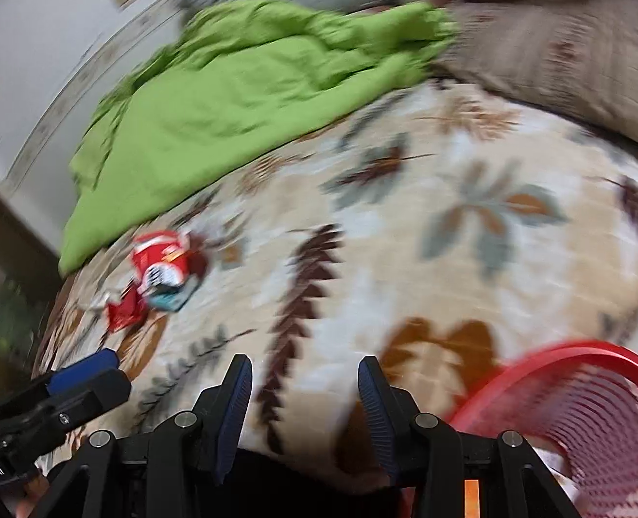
Q1. Check if point [325, 86] is closer to camera than point [264, 259].
A1. No.

Q2. Check if point [84, 275] is closer to camera than point [423, 376].
A2. No.

Q3. Check if point [281, 213] is closer to camera than point [339, 478].
A3. No.

Q4. Estimate the distance that separates point [264, 259] and point [325, 86]. Reply in plain English.
A4. Looks like 48.2cm.

Q5. What's the range from the camera to point [244, 113]? Reply in plain English.
A5. 62.2cm, roughly.

